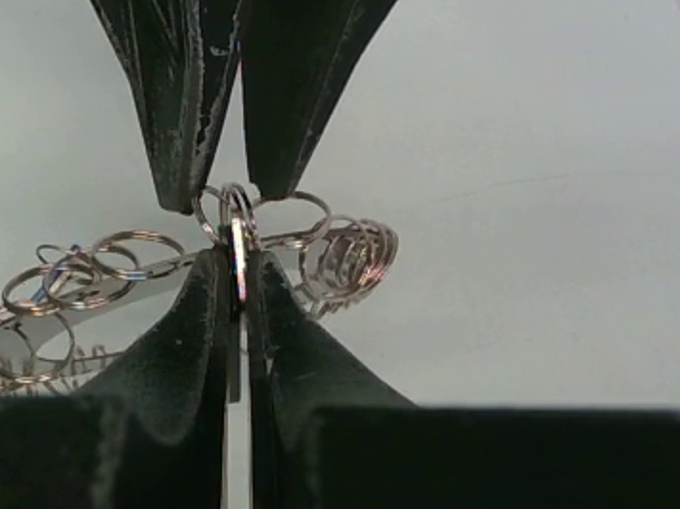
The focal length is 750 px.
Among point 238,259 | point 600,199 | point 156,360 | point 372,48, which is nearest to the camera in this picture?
point 156,360

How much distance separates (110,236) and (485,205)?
0.254 m

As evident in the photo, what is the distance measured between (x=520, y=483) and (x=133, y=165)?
38.8 cm

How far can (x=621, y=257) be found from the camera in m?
0.557

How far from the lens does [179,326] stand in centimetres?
10.1

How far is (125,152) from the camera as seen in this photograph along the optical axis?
0.398 meters

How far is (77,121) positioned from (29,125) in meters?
0.026

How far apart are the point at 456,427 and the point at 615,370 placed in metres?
0.518

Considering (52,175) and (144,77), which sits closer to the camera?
(144,77)

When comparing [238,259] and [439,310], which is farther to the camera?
[439,310]

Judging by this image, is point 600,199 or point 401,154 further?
point 600,199

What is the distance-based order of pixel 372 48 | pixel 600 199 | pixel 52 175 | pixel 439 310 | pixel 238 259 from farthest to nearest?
1. pixel 600 199
2. pixel 372 48
3. pixel 439 310
4. pixel 52 175
5. pixel 238 259

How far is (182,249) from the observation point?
1.287 ft

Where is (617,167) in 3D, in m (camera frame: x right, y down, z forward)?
(0.207, -0.067, 0.589)

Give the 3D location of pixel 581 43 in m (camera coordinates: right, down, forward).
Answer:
(0.194, -0.172, 0.619)

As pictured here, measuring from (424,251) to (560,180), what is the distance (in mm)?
141

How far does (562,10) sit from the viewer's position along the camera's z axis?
62.2 centimetres

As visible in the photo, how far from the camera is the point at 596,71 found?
0.616 meters

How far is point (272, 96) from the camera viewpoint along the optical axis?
156mm

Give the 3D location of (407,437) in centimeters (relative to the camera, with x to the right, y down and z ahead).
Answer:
(0.3, 0.8, 3.5)

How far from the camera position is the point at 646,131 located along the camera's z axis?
61.9 cm

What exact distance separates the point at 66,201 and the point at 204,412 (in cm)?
33.1

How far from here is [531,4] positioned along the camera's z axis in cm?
60.5
